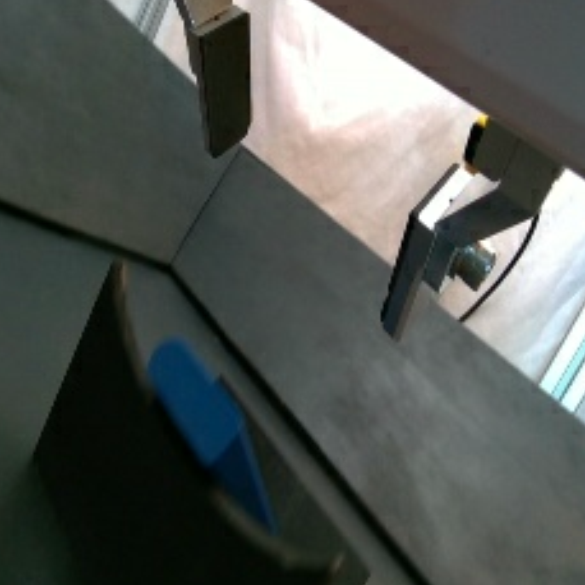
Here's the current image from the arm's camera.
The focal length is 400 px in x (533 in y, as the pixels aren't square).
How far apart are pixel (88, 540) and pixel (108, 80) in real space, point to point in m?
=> 0.373 metres
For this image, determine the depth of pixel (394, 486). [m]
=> 0.329 metres
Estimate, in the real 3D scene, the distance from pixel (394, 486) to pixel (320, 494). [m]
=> 0.066 metres
